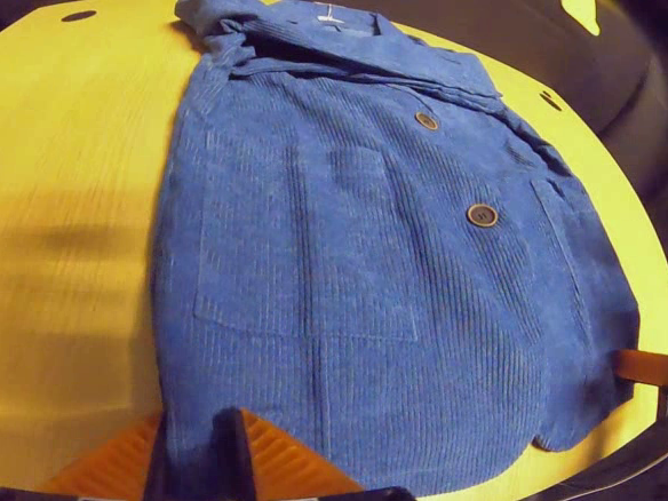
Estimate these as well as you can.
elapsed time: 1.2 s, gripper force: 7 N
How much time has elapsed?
1.2 s
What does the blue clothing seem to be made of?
Ribbed corduroy fabric.
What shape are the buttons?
The buttons are round.
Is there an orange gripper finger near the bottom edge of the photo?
Yes, there are orange gripper fingers near the bottom edge.
What is the depth separation between the spot at pixel (x=286, y=346) and the spot at pixel (x=44, y=38), the farther of the two? I need it in m. Roughly is fine. Digits only.
0.14
